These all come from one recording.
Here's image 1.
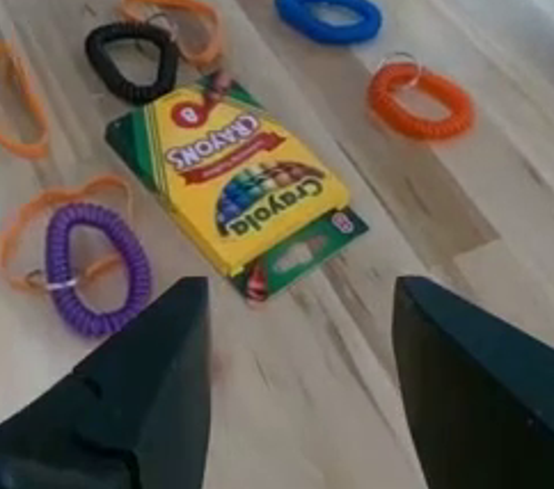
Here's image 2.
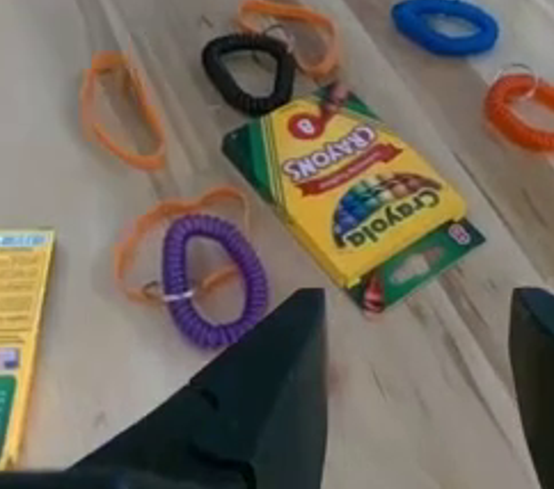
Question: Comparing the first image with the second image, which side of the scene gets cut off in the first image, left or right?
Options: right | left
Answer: left

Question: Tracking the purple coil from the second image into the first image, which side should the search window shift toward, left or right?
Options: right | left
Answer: left

